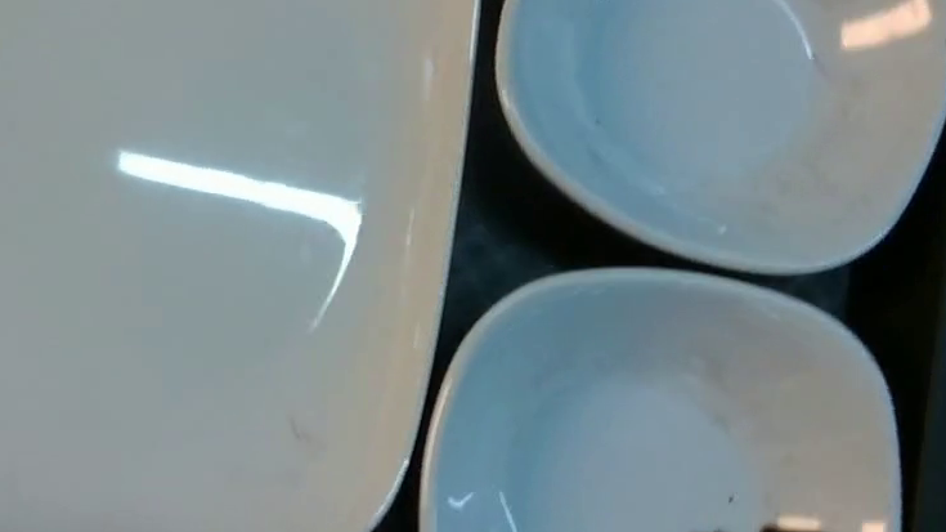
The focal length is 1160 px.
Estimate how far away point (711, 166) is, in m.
0.337
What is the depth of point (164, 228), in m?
0.319
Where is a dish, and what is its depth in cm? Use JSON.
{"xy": [663, 410], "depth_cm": 32.5}
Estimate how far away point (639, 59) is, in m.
0.340
